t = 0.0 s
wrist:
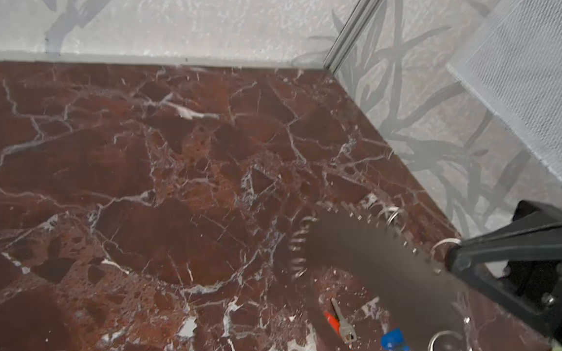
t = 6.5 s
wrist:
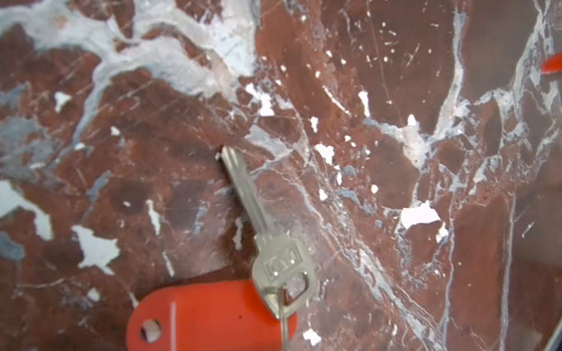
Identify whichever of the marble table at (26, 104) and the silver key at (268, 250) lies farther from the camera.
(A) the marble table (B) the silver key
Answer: B
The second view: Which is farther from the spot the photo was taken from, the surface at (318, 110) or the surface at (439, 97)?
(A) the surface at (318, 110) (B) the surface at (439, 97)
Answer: B
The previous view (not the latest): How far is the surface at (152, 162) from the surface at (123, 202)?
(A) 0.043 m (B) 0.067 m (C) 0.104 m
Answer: B
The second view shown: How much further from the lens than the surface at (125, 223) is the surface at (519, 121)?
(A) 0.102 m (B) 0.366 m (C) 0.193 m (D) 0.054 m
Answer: A
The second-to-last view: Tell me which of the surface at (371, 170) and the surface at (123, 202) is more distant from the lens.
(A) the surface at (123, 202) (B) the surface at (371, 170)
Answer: B
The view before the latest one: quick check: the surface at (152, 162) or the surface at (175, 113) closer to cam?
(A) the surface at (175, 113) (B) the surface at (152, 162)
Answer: B
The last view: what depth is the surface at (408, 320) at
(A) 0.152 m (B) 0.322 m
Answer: A
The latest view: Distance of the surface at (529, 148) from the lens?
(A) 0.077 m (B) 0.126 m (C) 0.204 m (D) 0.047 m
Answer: C
